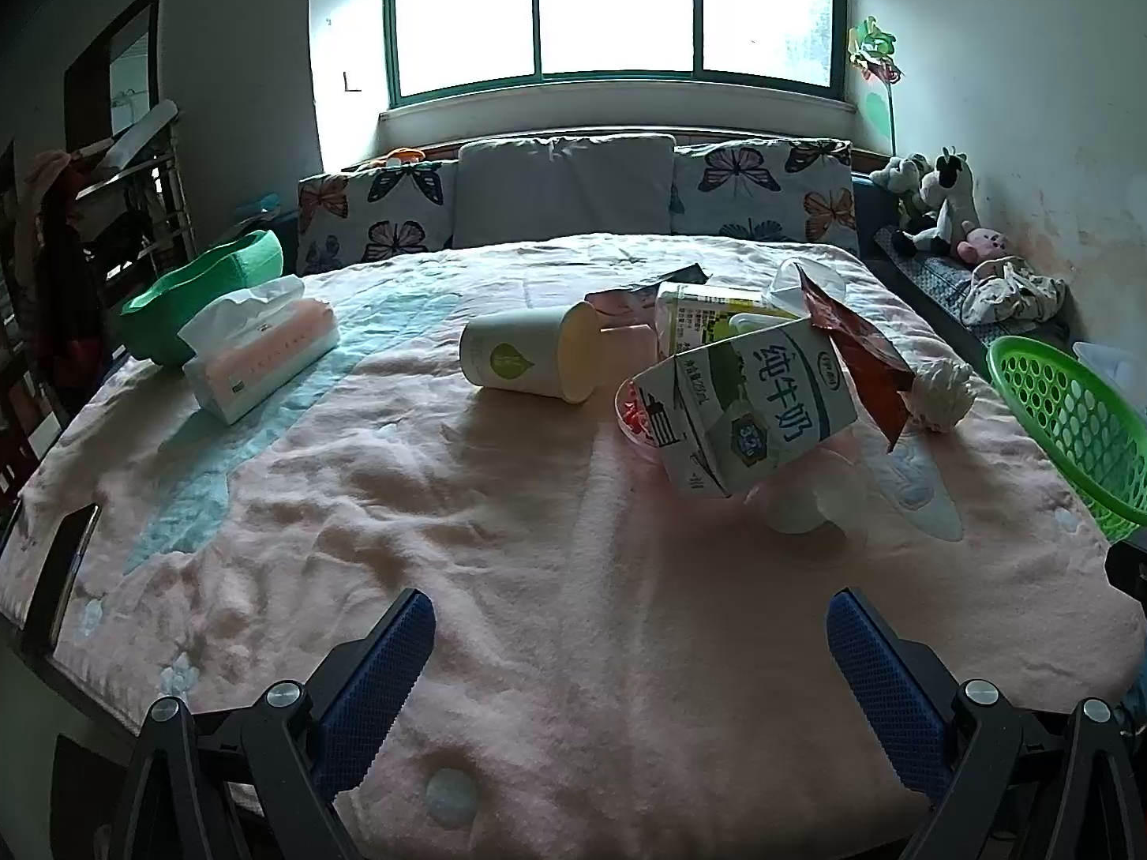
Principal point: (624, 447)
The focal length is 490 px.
Determine the vector, in centimetres, from the camera's origin to the paper cup, with components along x forward, y left, z up.
[28.9, 4.8, 6.3]
